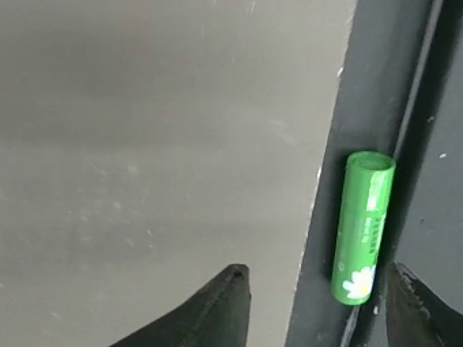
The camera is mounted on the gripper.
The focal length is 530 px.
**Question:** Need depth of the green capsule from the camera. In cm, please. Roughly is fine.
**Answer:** 21 cm

